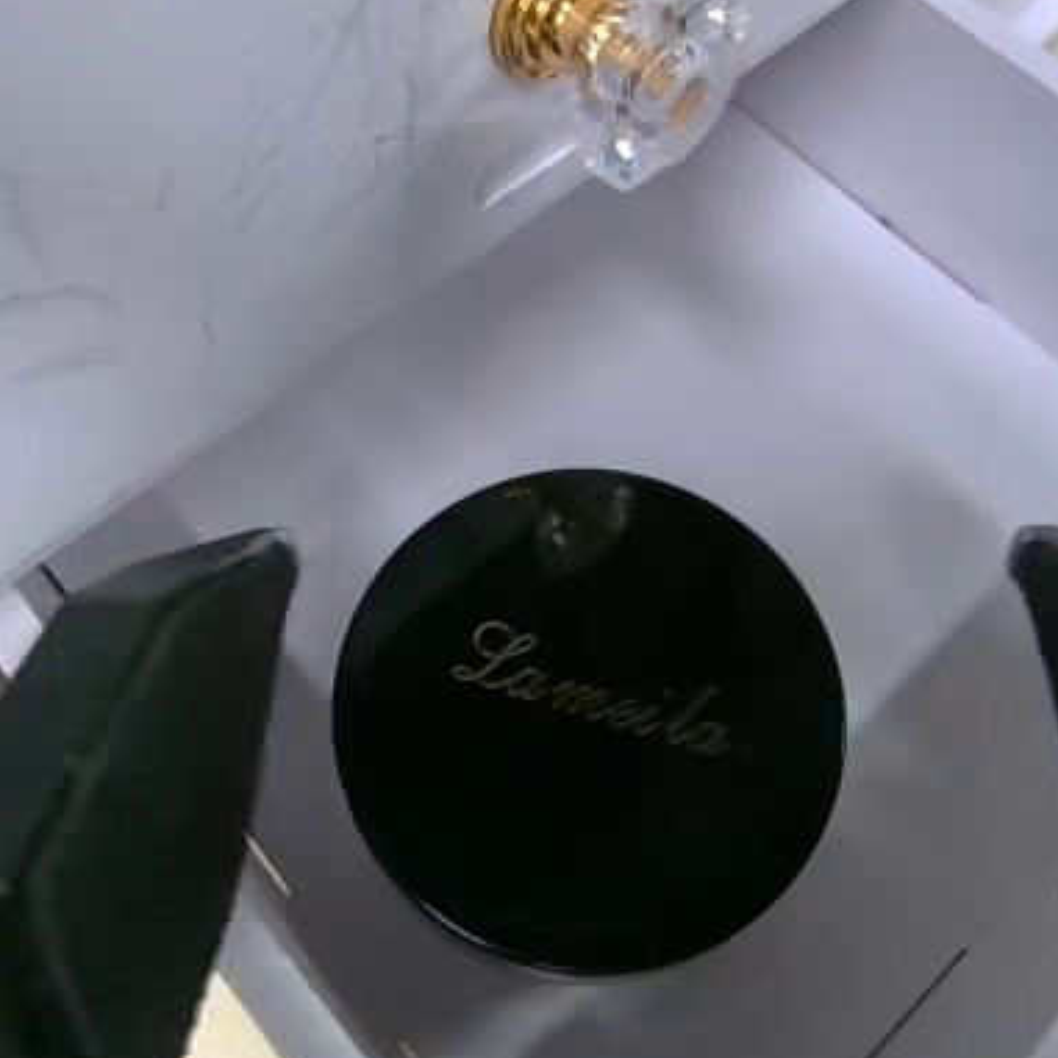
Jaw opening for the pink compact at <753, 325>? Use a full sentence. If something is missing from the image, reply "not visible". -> not visible
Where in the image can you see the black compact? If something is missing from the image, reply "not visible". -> <590, 726>
